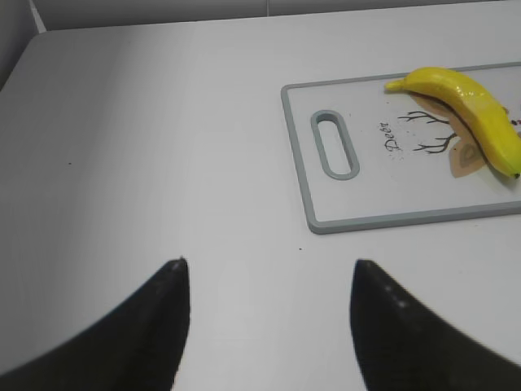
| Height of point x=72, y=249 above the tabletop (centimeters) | 0.0 |
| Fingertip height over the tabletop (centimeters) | 22.2 |
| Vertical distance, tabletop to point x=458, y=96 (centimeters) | 3.4 |
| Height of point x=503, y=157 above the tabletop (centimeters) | 3.2 |
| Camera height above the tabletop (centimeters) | 33.6 |
